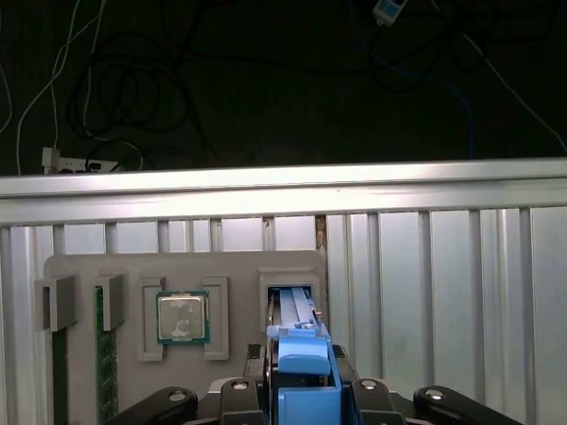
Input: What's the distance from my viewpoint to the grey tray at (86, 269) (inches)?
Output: about 10 in
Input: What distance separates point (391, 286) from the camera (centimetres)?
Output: about 28 cm
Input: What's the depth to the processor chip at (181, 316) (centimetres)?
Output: about 25 cm
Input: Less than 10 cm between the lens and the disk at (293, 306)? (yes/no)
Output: no
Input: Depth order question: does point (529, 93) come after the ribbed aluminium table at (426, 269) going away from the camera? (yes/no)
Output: yes
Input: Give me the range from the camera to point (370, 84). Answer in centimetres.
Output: about 112 cm
